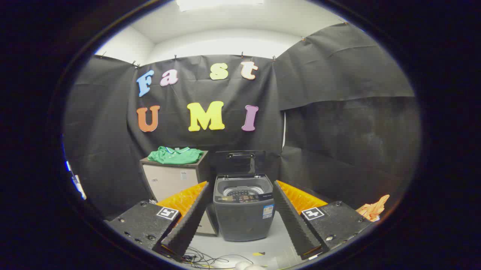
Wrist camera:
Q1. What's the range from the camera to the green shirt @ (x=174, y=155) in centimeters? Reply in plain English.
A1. Seen from the camera, the green shirt @ (x=174, y=155) lies at a depth of 62.6 cm.

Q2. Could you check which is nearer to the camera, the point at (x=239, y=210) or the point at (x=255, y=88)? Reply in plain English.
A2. Out of the point at (x=239, y=210) and the point at (x=255, y=88), closest to the camera is the point at (x=239, y=210).

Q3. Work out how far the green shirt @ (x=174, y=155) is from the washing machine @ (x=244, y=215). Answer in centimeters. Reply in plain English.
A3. From the green shirt @ (x=174, y=155) to the washing machine @ (x=244, y=215) it is 58.0 cm.

